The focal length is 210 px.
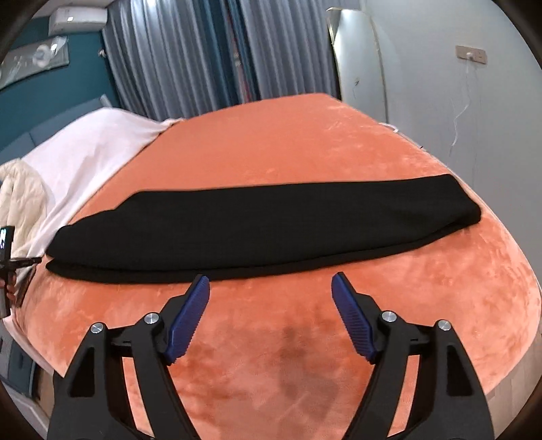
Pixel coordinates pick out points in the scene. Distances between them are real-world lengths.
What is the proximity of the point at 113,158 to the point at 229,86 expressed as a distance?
140.2 centimetres

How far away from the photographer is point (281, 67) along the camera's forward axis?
5.199 feet

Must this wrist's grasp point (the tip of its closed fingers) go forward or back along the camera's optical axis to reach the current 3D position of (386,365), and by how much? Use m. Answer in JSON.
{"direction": "back", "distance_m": 0.081}

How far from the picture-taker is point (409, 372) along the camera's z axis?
110mm

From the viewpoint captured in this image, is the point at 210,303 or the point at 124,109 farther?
the point at 124,109

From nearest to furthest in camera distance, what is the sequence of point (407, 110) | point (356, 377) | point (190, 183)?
point (356, 377) < point (190, 183) < point (407, 110)

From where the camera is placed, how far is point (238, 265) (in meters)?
0.235

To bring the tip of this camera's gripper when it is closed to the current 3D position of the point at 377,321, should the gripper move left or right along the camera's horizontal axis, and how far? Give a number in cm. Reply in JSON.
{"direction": "right", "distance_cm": 4.4}

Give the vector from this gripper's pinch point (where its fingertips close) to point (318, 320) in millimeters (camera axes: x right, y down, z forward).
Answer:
(43, 56, 42)

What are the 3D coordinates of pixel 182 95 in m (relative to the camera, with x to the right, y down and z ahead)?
(-0.911, -1.293, 1.737)

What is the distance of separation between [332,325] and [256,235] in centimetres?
14.8

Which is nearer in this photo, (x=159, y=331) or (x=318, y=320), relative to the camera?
(x=159, y=331)

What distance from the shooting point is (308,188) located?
1.061ft

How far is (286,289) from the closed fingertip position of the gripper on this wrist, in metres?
0.085

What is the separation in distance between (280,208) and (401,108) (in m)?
1.908

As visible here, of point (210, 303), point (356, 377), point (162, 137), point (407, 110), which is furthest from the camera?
point (407, 110)

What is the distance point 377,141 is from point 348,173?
0.208 meters

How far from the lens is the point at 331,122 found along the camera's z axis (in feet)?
2.088

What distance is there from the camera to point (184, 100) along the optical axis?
1.775m

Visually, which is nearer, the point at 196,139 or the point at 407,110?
the point at 196,139

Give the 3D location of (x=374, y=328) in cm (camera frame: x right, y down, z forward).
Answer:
(4.2, 4.4, 6.9)

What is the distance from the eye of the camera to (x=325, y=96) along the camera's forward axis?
1180mm

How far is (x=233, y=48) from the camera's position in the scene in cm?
144.8

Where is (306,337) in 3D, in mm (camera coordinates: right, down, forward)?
(32, 104, 161)

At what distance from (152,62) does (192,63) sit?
1.603 feet

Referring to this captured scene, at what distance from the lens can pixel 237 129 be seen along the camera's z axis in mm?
776

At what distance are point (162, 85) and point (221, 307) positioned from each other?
2.359 m
